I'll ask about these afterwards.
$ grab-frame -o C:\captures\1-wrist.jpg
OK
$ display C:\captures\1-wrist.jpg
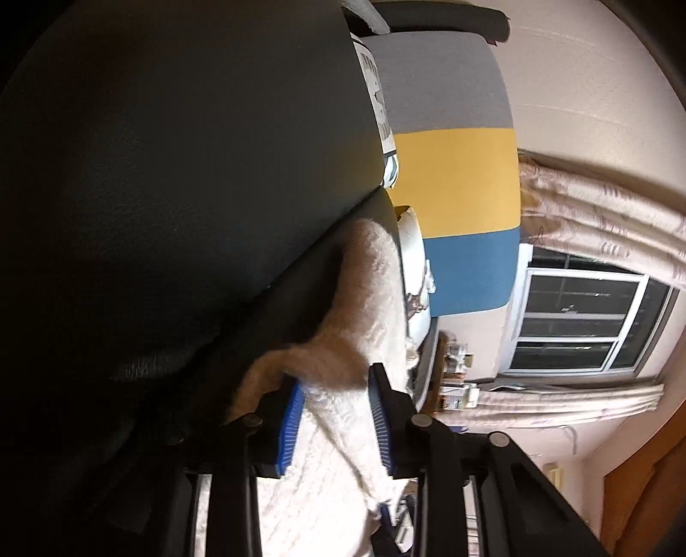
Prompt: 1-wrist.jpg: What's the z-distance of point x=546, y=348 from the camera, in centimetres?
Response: 139.9 centimetres

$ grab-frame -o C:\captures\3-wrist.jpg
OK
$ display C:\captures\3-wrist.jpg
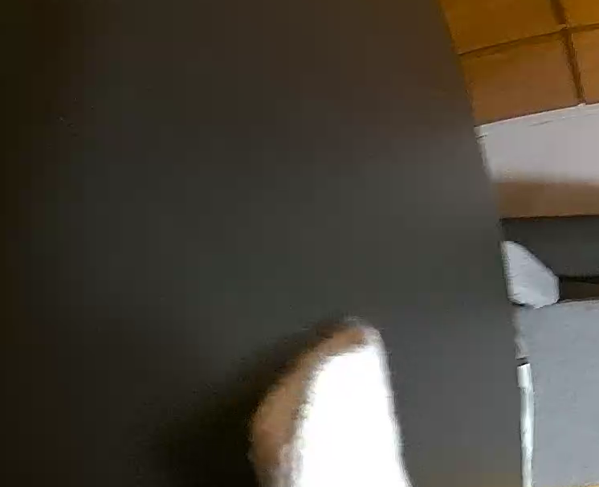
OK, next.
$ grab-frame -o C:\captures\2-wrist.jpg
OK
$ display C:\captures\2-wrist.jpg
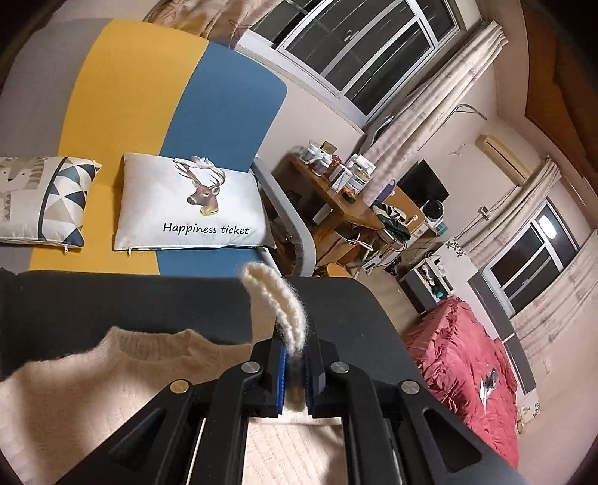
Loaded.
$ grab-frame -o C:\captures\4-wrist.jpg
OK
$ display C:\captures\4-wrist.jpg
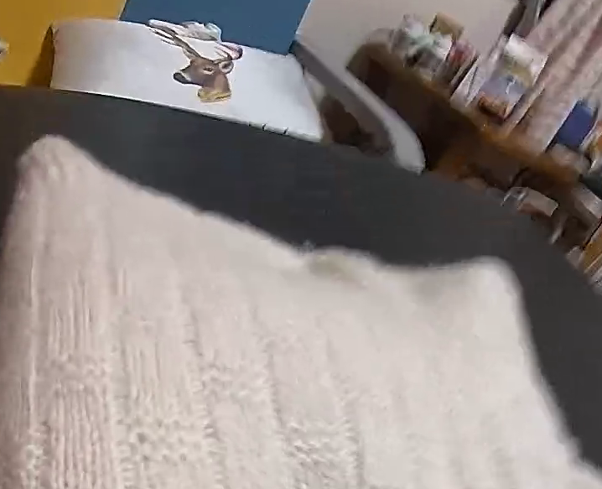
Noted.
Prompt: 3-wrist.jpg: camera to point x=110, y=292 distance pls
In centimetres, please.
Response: 10.6 centimetres

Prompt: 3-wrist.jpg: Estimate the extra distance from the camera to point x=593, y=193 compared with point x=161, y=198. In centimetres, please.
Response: 97.6 centimetres

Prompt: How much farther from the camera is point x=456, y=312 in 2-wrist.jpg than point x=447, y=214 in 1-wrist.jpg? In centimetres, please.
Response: 72.4 centimetres

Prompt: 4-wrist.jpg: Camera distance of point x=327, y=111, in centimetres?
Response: 98.0 centimetres

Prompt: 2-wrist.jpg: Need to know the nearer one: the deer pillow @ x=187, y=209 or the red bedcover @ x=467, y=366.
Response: the deer pillow

